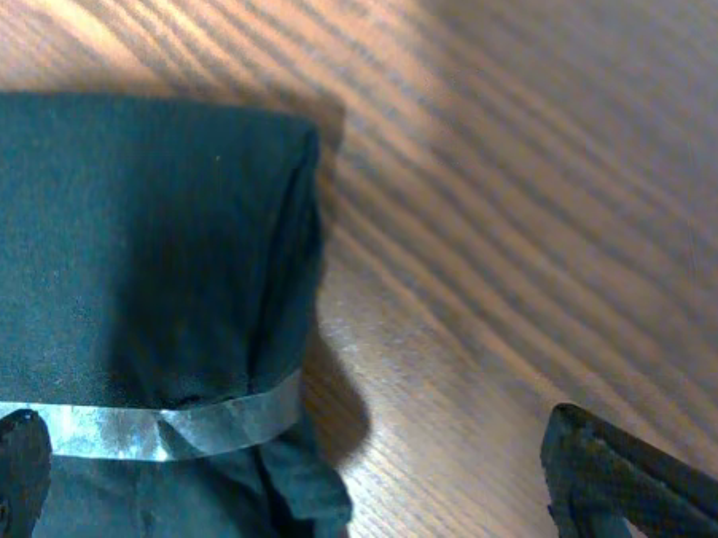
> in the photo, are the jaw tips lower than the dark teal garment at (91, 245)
Yes.
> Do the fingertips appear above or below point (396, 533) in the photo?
Above.
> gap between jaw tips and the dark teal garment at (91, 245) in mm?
About 65 millimetres.
